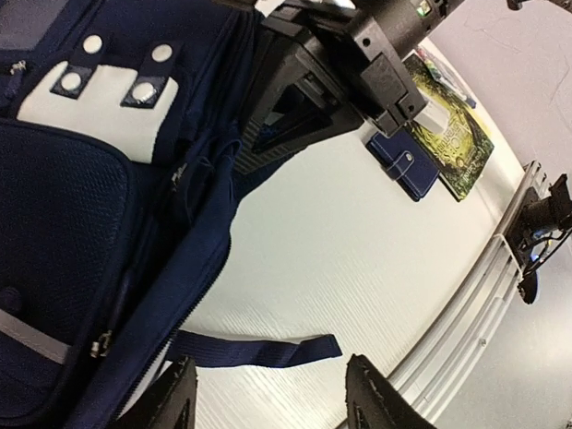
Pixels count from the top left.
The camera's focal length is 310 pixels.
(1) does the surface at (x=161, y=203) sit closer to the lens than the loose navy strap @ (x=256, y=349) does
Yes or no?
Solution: Yes
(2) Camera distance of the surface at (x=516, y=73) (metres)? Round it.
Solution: 0.50 metres
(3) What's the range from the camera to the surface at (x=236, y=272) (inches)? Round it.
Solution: 12 inches
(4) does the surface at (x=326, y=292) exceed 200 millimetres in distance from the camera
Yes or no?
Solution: Yes
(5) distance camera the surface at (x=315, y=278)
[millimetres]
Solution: 319 millimetres
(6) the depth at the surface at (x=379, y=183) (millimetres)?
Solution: 388 millimetres
